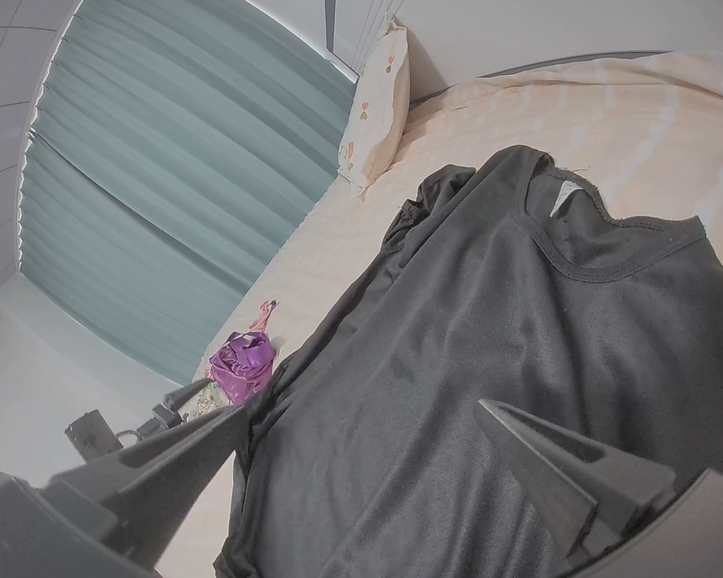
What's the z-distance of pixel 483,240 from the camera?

approx. 20.9 centimeters

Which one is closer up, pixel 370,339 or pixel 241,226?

pixel 370,339

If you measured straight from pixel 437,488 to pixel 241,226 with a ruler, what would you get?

approx. 177.3 centimeters

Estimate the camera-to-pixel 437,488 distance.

approx. 12.4 centimeters

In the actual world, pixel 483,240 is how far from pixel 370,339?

approx. 14.5 centimeters

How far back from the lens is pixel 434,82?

approx. 52.7 centimeters

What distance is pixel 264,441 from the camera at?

approx. 30.2 centimeters

